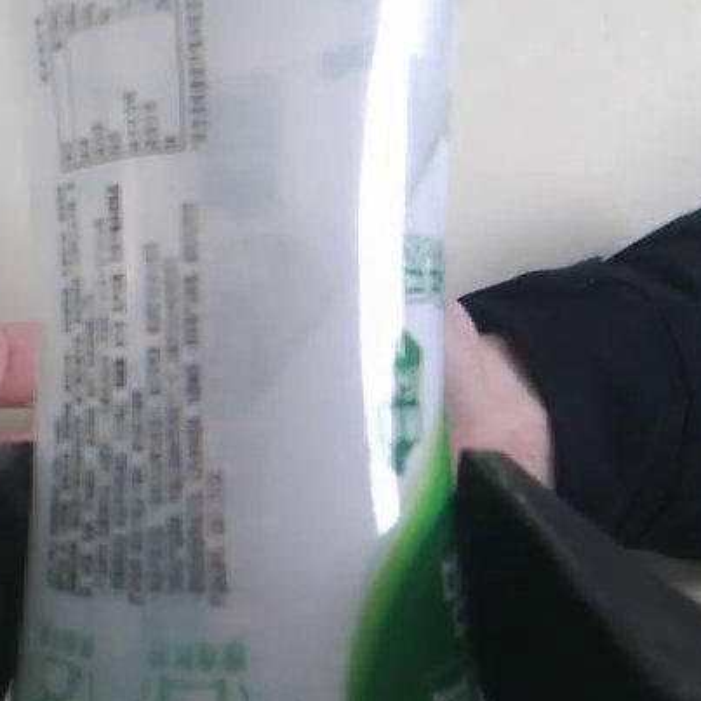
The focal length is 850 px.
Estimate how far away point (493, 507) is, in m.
0.102
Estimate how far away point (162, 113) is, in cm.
10.5
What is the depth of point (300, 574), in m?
0.098
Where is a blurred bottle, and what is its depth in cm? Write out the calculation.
Position in the image: (218, 340)
Edge pixels: (41, 316), (403, 322)
Apparent size = √((403 - 41)² + (322 - 316)²) = 362 px
Actual size ≈ 4.6 cm
Depth = focal length · actual size / apparent size = 850 · 4.6 / 362 = 10.8 cm
